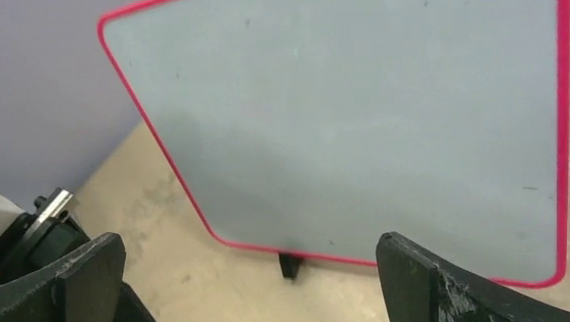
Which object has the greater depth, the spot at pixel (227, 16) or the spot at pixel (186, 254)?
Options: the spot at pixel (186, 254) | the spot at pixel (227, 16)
the spot at pixel (186, 254)
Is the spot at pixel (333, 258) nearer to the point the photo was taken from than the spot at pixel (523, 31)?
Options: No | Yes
No
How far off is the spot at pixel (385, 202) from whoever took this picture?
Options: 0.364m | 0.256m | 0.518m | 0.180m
0.364m
